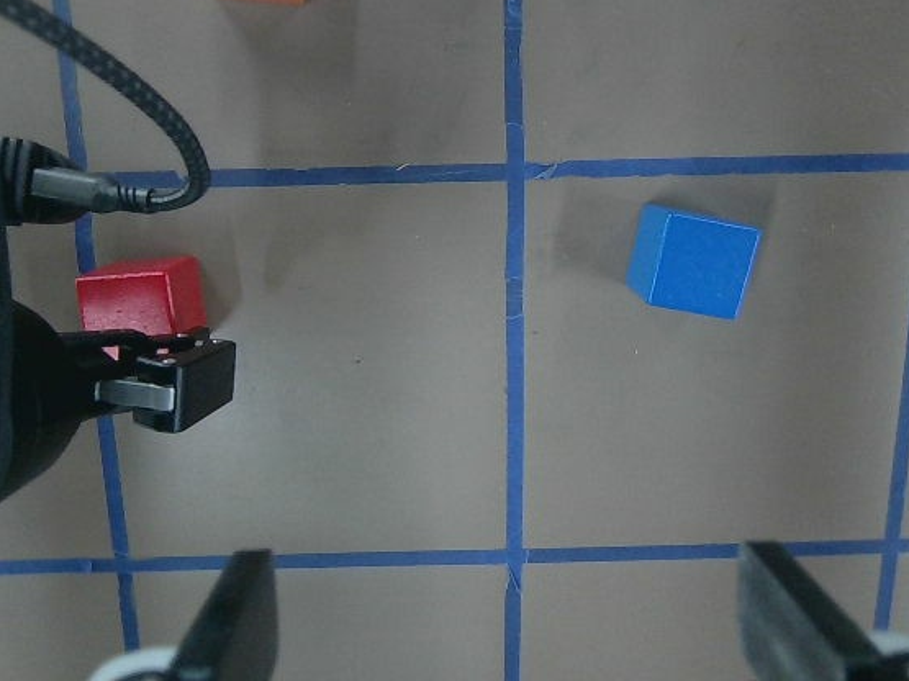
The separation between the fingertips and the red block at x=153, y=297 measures 29 cm.
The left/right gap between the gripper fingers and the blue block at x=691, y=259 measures 11 cm to the right.
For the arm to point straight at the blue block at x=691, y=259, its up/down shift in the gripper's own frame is 5 cm up.
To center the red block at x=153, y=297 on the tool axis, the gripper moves 16 cm to the left and 3 cm up.
